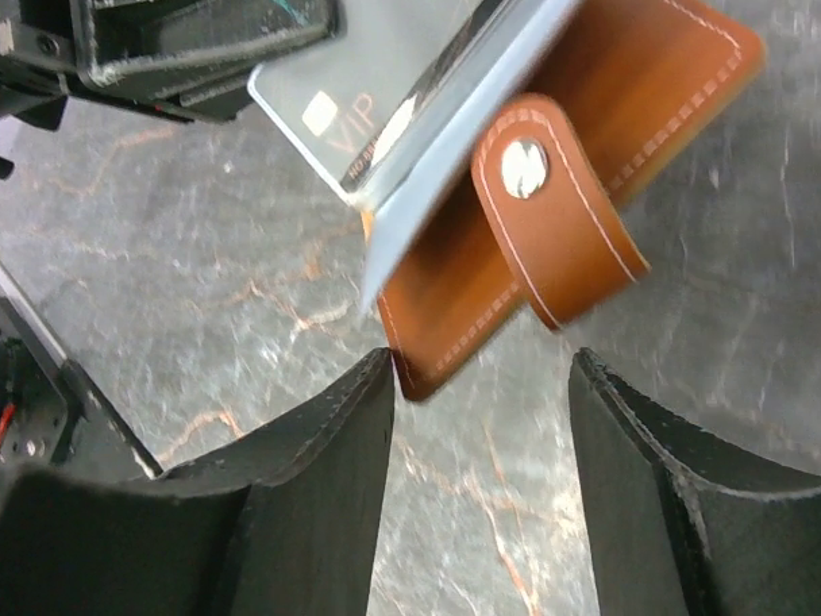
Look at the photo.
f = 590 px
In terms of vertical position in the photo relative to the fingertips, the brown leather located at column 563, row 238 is further up.
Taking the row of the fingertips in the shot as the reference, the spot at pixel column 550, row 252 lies above it.
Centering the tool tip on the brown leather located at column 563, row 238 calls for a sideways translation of 1.5 centimeters to the right.
